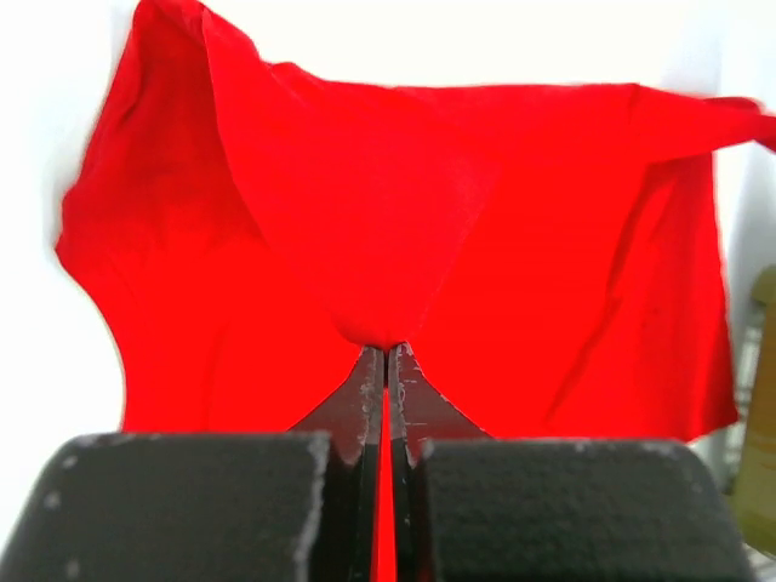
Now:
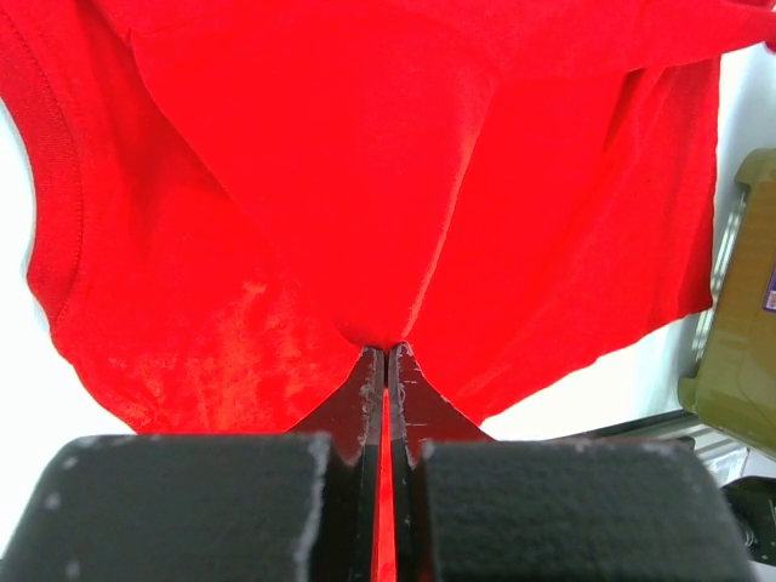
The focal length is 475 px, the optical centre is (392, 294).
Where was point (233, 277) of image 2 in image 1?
hidden
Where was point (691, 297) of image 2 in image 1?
[715, 413]
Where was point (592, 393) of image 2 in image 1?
hidden
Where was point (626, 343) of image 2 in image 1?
hidden
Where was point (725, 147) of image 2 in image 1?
[733, 269]
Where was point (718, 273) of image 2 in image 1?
[742, 385]
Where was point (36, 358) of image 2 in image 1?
hidden
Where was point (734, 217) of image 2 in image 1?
[752, 331]
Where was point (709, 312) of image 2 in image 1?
[738, 425]
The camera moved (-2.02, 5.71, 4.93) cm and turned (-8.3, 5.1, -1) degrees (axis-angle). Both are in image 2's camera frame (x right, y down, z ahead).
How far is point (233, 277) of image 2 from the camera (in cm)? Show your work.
Match in image 1: hidden, so can't triangulate
Estimated depth ≈ 26.4 cm
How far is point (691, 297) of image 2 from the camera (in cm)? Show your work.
Match in image 1: (715, 413)
Lens distortion: small
Corrected for the turn = (715, 413) rotated by (8.3, -5.1, 1) degrees = (648, 342)
Parallax in y = 342 − 297 = 45 px
Pixels from centre = 342 − 294 = 48 px
Depth = (focal length × move down − pixels from centre × move ahead) / parallax = (475 × 5.71 − 48 × 4.93) / 45 = (2712.25 − 236.64) / 45 = 2475.61 / 45 = 55.0 cm
